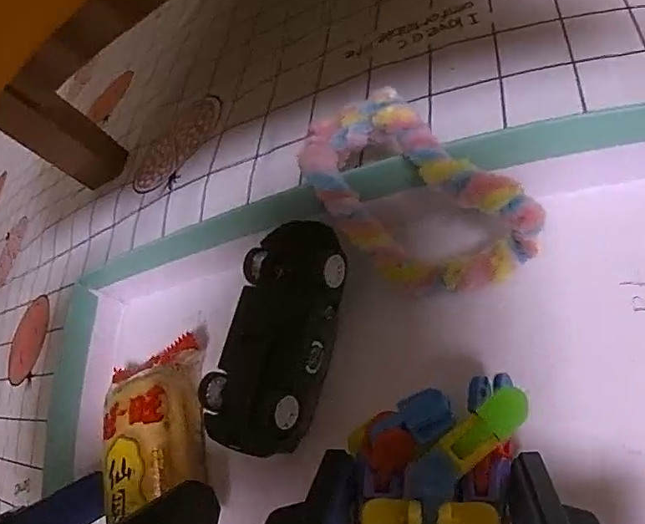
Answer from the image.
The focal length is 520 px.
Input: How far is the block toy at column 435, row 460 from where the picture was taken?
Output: About 9.0 cm
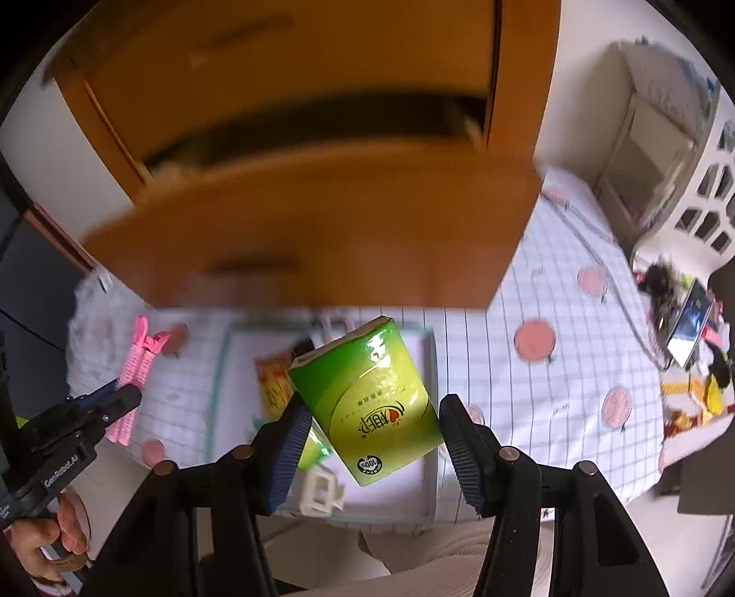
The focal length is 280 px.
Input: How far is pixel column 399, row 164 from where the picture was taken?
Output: About 11.7 cm
